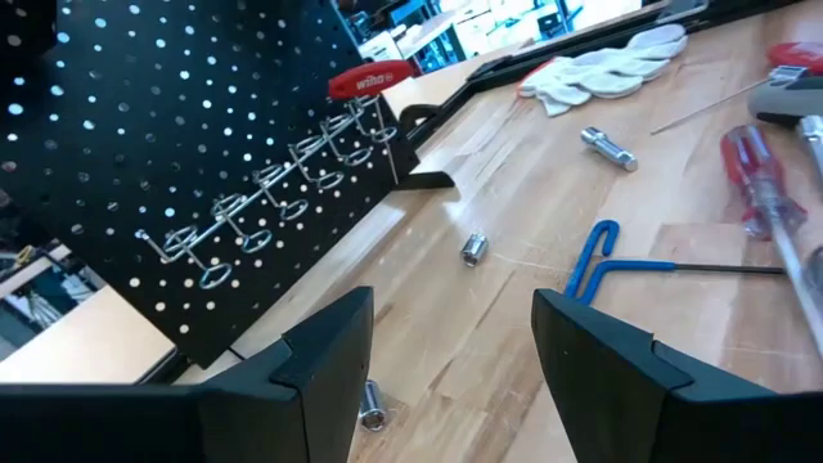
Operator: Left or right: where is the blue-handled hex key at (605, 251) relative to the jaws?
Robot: Right.
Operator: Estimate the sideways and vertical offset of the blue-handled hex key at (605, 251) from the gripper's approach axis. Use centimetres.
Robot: 10.8 centimetres to the right, 4.3 centimetres down.
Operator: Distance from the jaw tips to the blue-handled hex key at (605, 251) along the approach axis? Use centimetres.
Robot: ~14.4 centimetres.
